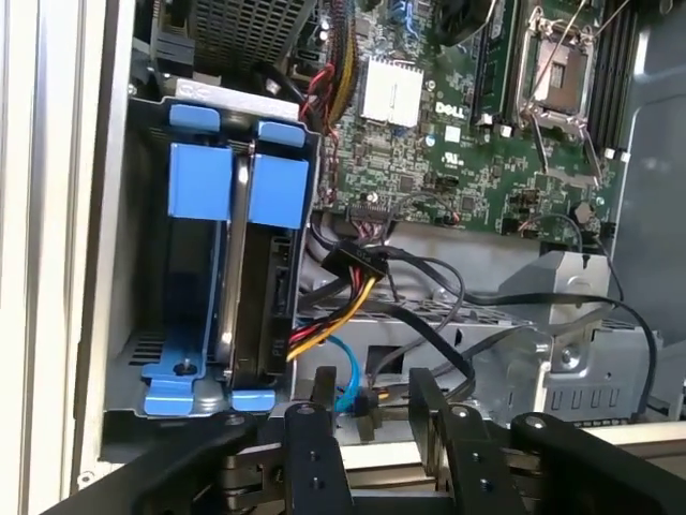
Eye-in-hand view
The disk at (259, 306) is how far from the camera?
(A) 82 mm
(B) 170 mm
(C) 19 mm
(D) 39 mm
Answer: (B) 170 mm
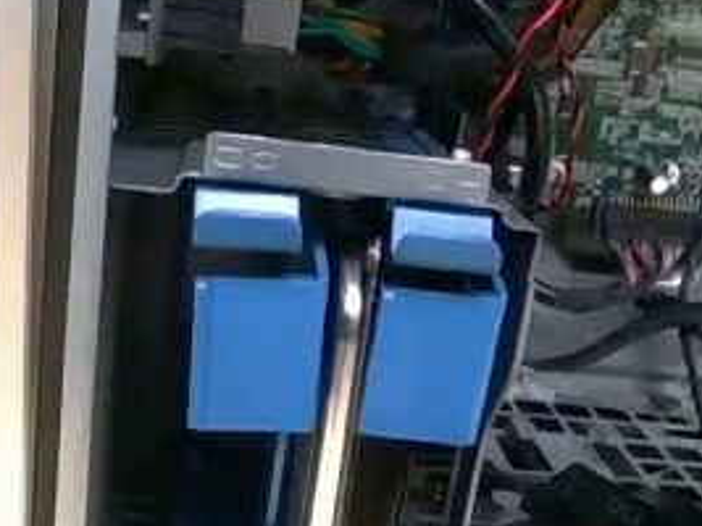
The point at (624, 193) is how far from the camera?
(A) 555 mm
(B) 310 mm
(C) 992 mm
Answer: (B) 310 mm
